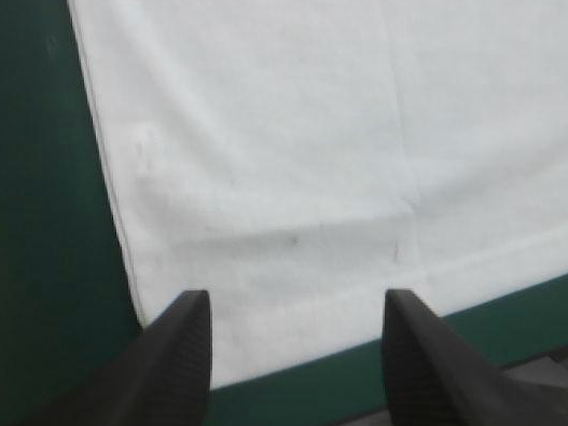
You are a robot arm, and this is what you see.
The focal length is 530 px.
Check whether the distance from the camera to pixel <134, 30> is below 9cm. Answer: no
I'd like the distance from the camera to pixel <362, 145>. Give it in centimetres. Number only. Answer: 23.5
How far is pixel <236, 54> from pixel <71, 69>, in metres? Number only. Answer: 0.063
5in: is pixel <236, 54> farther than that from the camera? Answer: yes
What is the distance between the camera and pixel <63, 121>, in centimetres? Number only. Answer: 20.2
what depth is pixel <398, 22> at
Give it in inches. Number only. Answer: 9.3
